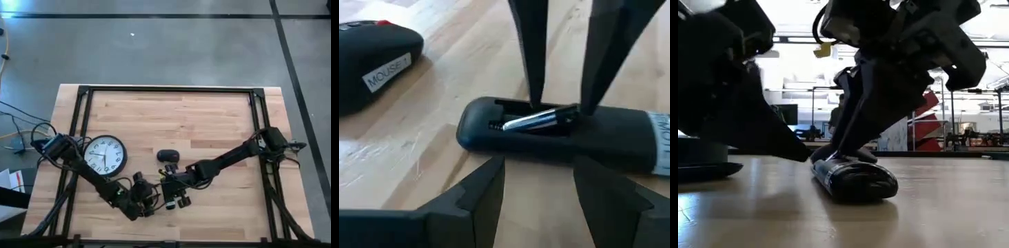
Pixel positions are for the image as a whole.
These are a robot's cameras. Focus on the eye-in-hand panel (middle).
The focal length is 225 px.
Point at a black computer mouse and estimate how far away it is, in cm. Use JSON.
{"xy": [355, 66], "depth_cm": 14.5}
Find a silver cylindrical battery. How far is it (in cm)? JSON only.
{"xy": [532, 121], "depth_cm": 12.6}
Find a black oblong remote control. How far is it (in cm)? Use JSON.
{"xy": [585, 134], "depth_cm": 12.6}
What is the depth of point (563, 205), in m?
0.122
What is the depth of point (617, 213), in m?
0.068
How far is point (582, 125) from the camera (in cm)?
12.9
